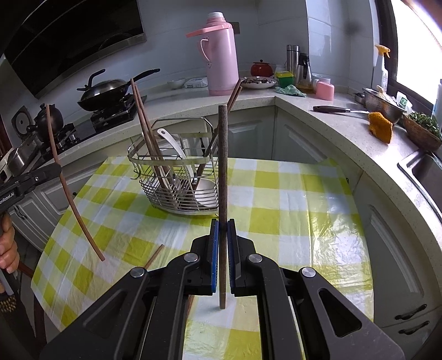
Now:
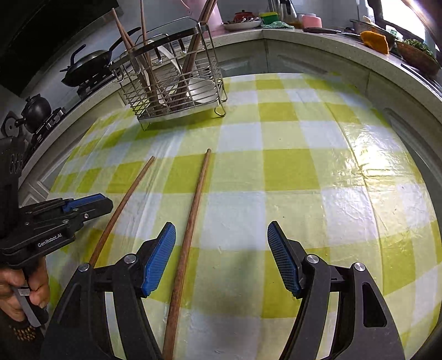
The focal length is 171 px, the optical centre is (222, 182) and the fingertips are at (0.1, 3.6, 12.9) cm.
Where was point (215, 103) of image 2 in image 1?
[215, 210]
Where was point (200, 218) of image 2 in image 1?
[192, 310]
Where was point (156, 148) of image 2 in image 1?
[165, 235]
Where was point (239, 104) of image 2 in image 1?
[236, 204]
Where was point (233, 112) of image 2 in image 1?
[229, 214]
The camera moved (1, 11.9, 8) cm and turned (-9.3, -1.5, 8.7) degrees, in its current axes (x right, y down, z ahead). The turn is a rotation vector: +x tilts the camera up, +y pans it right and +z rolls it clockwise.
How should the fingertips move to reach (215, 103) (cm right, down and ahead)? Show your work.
In image 1: (215, 210)
Lens distortion: too large to triangulate
Depth ≈ 23.4 cm
Right of the camera ≈ -1.0 cm
Down from the camera ≈ -11.8 cm
From the fingertips = (right, down, depth) - fingertips = (-1.0, -11.8, 23.4) - (0.1, 3.6, 12.9) = (-1.1, -15.4, 10.5) cm
Would the fingertips close on that exact spot? no
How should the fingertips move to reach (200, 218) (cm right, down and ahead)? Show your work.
In image 1: (192, 310)
Lens distortion: too large to triangulate
Depth ≈ 16.3 cm
Right of the camera = (x - centre x) · depth / focal length = (200 - 222) · 16.3 / 171 = -2.1 cm
Down from the camera = (y - centre y) · depth / focal length = (218 - 182) · 16.3 / 171 = 3.4 cm
From the fingertips = (right, down, depth) - fingertips = (-2.1, 3.4, 16.3) - (0.1, 3.6, 12.9) = (-2.2, -0.2, 3.4) cm
Would the fingertips close on that exact spot? no
